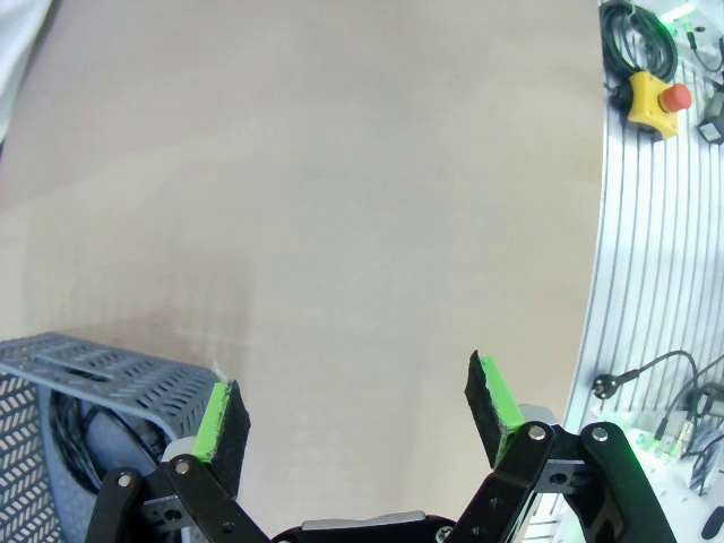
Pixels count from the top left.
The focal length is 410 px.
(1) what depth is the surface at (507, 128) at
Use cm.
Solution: Around 32.3 cm
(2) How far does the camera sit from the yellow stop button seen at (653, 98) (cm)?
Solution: Around 42.2 cm
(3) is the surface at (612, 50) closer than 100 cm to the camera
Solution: Yep
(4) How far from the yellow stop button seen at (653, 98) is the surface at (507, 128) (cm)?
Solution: Around 31.1 cm
